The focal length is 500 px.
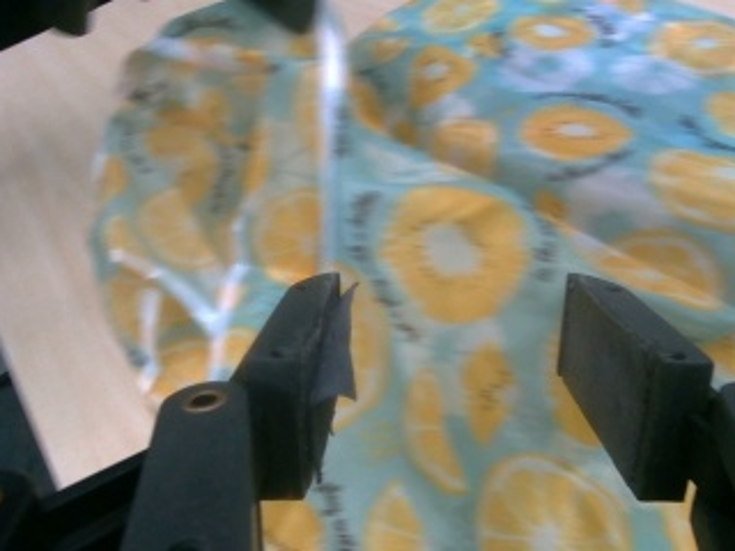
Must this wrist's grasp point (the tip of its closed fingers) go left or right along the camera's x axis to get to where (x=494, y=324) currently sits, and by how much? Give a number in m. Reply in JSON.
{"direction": "right", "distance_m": 0.030}

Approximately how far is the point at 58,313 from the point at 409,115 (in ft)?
0.730

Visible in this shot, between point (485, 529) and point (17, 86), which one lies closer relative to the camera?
point (485, 529)

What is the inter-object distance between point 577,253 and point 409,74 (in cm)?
14.7

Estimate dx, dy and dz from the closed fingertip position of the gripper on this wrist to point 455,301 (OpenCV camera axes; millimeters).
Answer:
(17, 4, 80)

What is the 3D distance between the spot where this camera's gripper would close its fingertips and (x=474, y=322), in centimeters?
8.0

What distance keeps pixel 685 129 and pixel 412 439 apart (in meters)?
0.177

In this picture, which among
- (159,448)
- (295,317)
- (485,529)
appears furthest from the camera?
(485,529)

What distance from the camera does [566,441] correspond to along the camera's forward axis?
16.4 cm

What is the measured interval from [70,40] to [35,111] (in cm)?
10.2

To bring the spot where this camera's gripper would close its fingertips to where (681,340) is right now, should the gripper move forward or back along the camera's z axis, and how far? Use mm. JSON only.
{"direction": "back", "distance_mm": 40}

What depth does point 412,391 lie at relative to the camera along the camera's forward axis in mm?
184

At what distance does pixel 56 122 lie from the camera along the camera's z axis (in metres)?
0.398

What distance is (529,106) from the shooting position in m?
0.235

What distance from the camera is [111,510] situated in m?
0.067

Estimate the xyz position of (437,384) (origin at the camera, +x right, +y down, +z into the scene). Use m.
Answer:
(0.026, 0.040, 0.183)

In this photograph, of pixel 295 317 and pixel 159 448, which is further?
pixel 295 317

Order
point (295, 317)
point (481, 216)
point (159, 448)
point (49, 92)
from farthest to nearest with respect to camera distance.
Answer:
point (49, 92)
point (481, 216)
point (295, 317)
point (159, 448)

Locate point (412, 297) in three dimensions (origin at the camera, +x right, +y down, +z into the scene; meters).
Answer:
(0.018, 0.009, 0.197)

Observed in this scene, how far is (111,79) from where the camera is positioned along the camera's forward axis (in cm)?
42.1

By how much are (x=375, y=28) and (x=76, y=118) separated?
0.243 metres

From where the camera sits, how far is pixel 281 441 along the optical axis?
73mm

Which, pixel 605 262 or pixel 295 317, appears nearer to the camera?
pixel 295 317

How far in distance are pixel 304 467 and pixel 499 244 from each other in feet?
0.472

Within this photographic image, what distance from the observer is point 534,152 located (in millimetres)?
216

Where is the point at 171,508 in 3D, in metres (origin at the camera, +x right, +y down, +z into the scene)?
(-0.019, 0.023, 0.050)

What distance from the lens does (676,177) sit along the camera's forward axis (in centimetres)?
19.0
